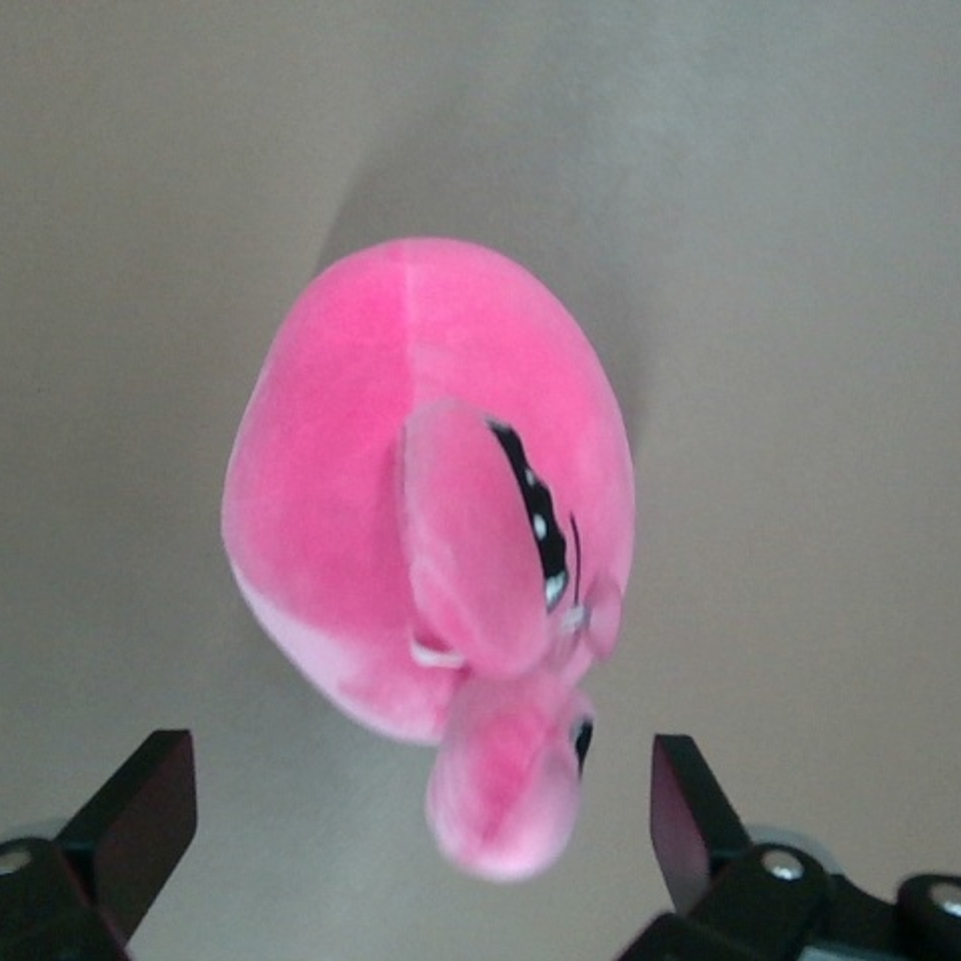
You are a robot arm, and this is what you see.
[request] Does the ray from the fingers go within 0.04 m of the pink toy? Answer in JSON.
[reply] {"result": false}
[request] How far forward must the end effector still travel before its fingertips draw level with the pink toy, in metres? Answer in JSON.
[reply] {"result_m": 0.035}
